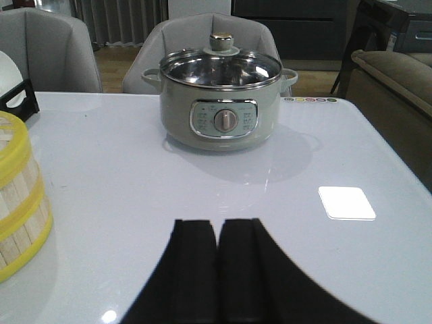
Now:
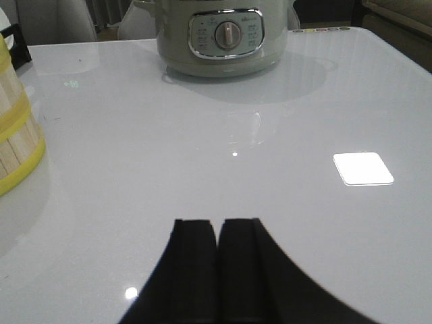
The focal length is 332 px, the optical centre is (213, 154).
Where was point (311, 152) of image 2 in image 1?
[292, 246]
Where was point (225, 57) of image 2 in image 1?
[221, 137]
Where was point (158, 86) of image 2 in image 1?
[159, 154]
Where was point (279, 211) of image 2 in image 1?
hidden
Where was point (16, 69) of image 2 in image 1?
[24, 121]
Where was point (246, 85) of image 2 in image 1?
[239, 160]
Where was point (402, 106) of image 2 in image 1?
[374, 199]
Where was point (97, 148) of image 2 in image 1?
[100, 225]
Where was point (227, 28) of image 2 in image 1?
[225, 115]
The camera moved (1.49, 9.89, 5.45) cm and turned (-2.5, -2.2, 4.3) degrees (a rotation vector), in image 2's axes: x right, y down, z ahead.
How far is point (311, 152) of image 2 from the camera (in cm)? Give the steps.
Match in image 1: (292, 246)
Lens distortion: small
With the camera's turn undone = (292, 246) rotated by (2.5, 2.2, -4.3) degrees = (311, 225)
Parallax in y = 225 - 152 = 73 px
Pixels from centre = 225 - 154 = 71 px
Depth = (focal length * move down - pixels from centre * move ahead) / parallax = (332 * 9.89 - 71 * 5.45) / 73 = (3283.48 - 386.95) / 73 = 2896.53 / 73 = 39.7 cm
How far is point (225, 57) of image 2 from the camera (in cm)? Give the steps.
Match in image 1: (221, 137)
Lens distortion: small
With the camera's turn undone = (221, 137) rotated by (2.5, 2.2, -4.3) degrees = (232, 121)
Parallax in y = 121 - 57 = 64 px
Pixels from centre = 121 - 154 = -33 px
Depth = (focal length * move down - pixels from centre * move ahead) / parallax = (332 * 9.89 - (-33) * 5.45) / 64 = (3283.48 - (-179.85)) / 64 = 3463.33 / 64 = 54.1 cm
